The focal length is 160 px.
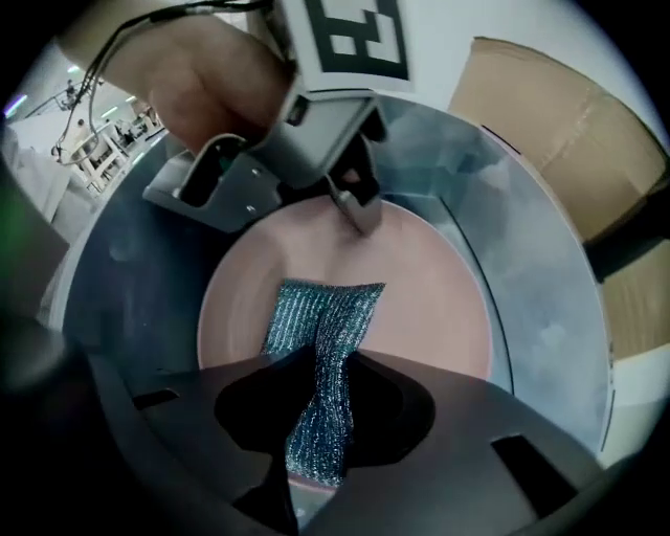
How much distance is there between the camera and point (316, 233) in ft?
0.515

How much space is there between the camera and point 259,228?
0.135 metres

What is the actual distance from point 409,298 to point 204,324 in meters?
0.197

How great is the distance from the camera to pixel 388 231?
0.164m

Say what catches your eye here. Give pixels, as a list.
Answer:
- teal mesh scrubber (319, 318)
- plate (419, 304)

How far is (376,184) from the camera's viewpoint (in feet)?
0.329

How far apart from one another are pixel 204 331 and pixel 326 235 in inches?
5.77

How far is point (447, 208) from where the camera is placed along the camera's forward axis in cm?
21.9

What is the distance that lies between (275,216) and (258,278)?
62mm

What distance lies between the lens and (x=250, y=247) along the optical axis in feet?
0.447

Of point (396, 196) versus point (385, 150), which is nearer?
point (385, 150)

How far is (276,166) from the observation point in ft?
0.197

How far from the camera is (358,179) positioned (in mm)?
98

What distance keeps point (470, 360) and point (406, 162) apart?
0.818 feet

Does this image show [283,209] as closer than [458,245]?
Yes

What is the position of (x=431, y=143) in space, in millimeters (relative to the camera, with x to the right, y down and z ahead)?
(121, -151, 148)

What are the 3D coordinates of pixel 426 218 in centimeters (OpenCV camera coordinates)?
(13.5, -7.0, 20.7)

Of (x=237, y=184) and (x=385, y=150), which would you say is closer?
(x=237, y=184)
